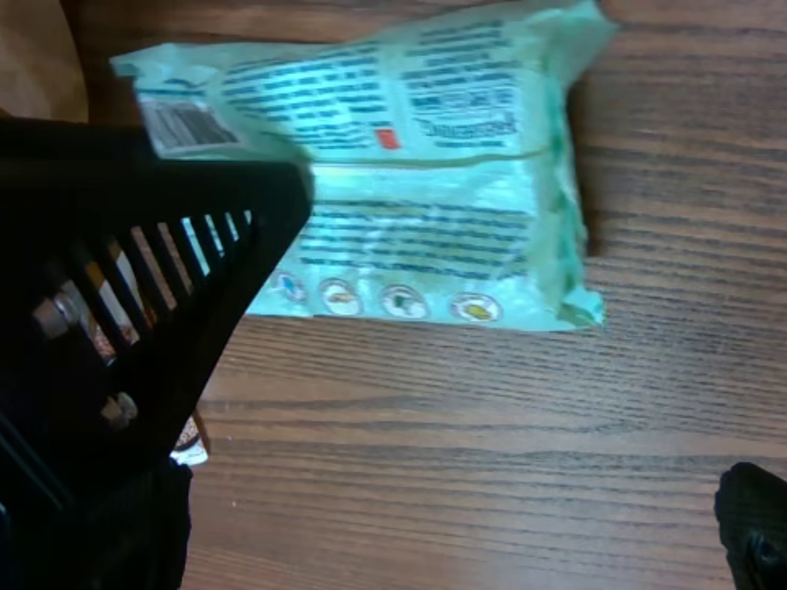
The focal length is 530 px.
**In Hebrew reading order, which of the barcode near column 184, row 125 or the teal packet near column 413, row 112 would be read first?**
The teal packet.

**To slide the barcode near column 184, row 125 toward the centre of the photo, which side of it should you push on, right or left?**
Left.

